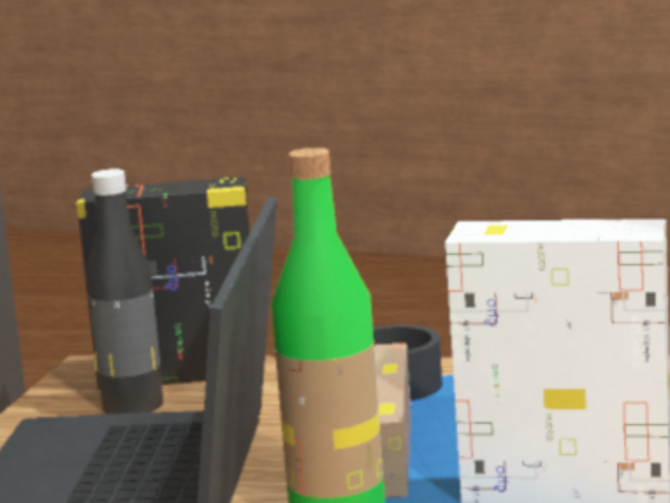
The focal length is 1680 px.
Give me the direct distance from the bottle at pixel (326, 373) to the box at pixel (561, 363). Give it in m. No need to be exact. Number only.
0.2
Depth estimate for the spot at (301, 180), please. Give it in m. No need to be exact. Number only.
1.2
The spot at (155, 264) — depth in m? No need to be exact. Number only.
1.7
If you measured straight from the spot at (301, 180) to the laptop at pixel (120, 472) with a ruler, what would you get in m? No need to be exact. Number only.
0.3
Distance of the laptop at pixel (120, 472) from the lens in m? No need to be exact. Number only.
1.4
